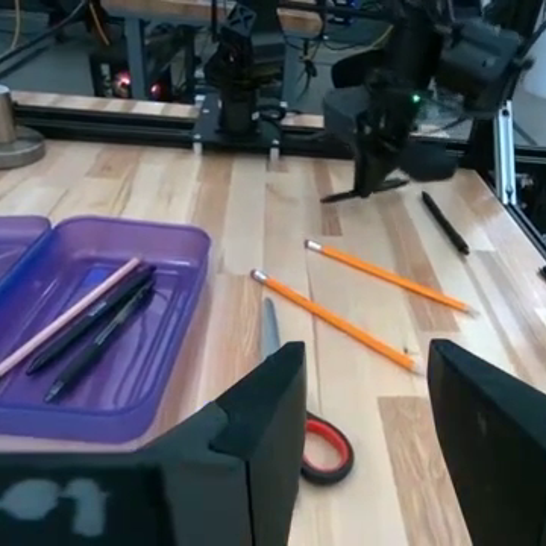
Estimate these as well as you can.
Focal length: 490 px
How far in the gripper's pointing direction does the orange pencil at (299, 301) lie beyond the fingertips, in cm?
Roughly 31.2 cm.

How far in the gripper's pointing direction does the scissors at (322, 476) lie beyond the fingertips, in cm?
Roughly 14.5 cm.

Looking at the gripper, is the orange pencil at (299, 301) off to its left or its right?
Left.

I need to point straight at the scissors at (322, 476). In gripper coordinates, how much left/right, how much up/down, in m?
Left: 0.014 m; down: 0.162 m.

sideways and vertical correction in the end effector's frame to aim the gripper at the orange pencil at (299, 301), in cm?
Left: 3.7 cm; down: 11.5 cm.

